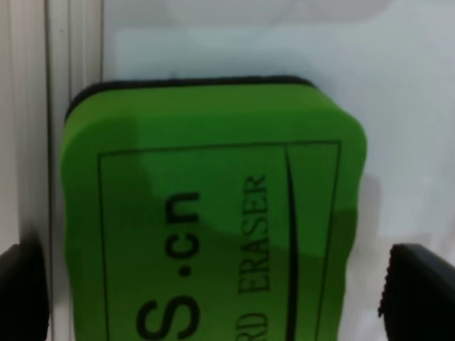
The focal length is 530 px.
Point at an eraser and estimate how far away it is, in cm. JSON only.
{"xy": [214, 210], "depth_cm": 9.5}
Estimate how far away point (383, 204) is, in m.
0.130
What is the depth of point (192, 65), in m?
0.107
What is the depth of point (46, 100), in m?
0.105
